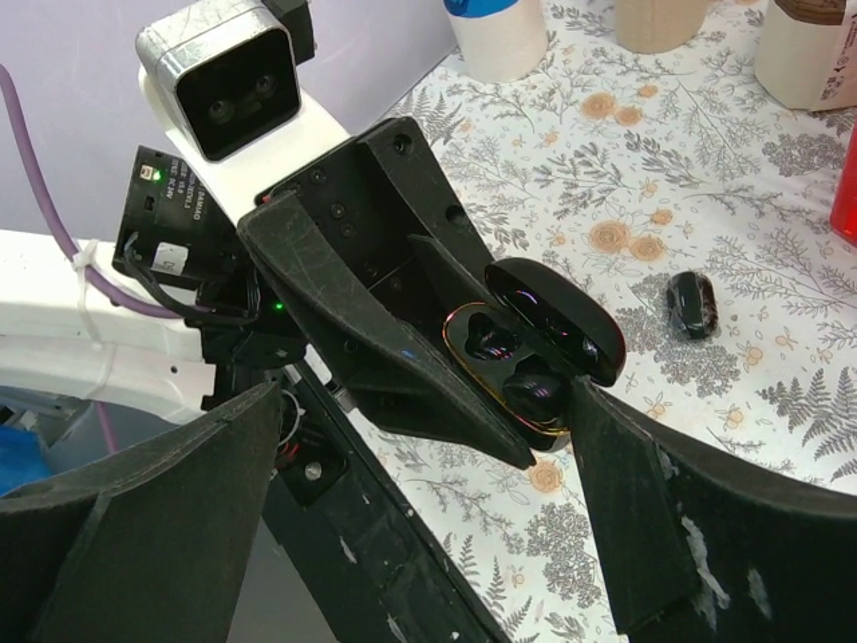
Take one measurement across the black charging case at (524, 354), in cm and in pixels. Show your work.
Real size: about 4.1 cm
Opposite edges: (490, 393), (581, 290)
Size in the image = sqrt((581 - 490)^2 + (393 - 290)^2) = 137 px
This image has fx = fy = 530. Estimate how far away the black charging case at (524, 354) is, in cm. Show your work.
Distance from the camera = focal length * real size / size in the image = 530 * 4.1 / 137 = 15.9 cm
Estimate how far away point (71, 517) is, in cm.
6.3
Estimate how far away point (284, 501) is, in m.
0.566
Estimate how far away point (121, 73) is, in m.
0.565
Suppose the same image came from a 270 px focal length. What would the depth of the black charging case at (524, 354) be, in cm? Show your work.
Distance from the camera = focal length * real size / size in the image = 270 * 4.1 / 137 = 8.1 cm
